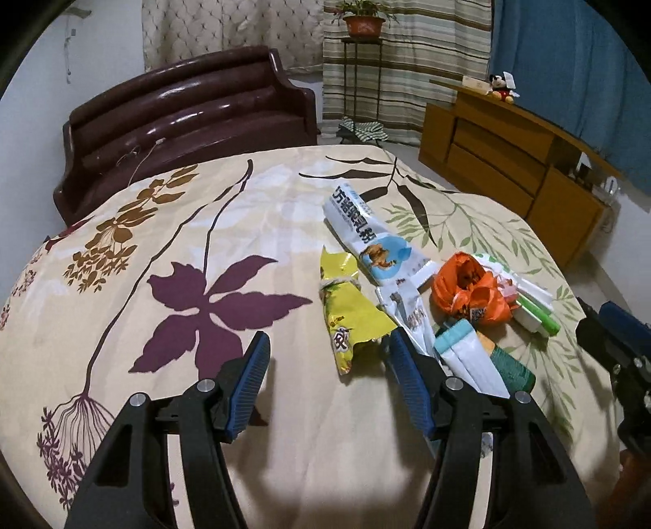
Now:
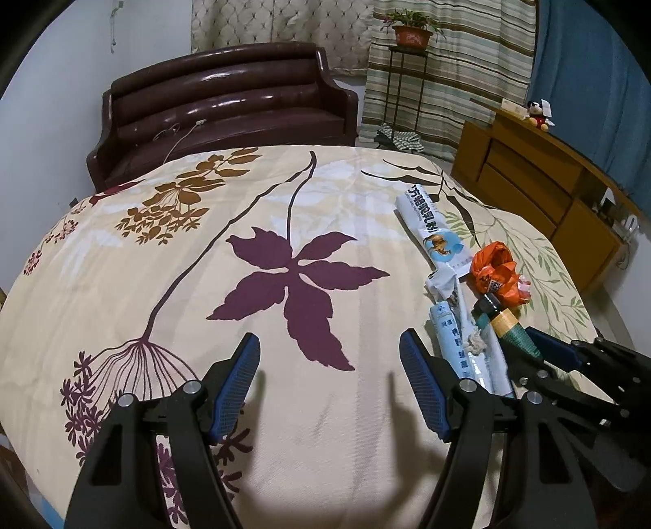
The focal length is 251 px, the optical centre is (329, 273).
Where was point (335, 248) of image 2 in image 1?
[251, 275]
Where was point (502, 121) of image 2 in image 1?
[465, 98]
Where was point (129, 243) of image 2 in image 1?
[73, 291]
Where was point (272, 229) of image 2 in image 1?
[190, 261]
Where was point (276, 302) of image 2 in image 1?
[187, 350]
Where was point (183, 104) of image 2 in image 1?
[143, 125]
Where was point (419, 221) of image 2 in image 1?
[350, 231]
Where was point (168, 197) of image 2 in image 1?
[105, 237]
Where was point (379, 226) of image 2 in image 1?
[306, 237]
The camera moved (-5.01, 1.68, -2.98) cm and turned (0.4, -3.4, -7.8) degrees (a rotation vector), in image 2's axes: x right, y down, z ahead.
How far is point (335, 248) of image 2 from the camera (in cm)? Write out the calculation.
Same point in image 1: (251, 275)
Lens distortion: small
Without the rotation = (251, 275) rotated by (-0.4, 3.4, 7.8) degrees = (267, 267)
Shift in x = 267 - 335 = -68 px
Pixels from centre = 267 - 329 = -62 px
Depth = (focal length * move right - pixels from centre * move ahead) / shift = (251 * (-5.01) - (-62) * (-2.98)) / (-68) = (-1257.51 - 184.76) / (-68) = -1442.27 / (-68) = 21.2 cm
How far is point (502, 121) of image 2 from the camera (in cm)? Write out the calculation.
Same point in image 1: (465, 98)
Lens distortion: too large to triangulate
Depth ≈ 101.1 cm
